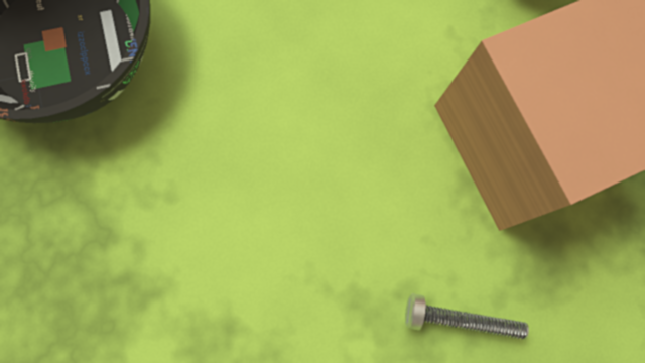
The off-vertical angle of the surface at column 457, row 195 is 90°.
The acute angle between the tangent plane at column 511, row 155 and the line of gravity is 0°.
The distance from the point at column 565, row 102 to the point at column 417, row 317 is 7.9 cm.
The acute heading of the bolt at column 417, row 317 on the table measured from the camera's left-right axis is 10°.
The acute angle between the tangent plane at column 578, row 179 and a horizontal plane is 0°.
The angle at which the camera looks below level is 77°.
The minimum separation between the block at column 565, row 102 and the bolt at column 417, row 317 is 2.9 cm.
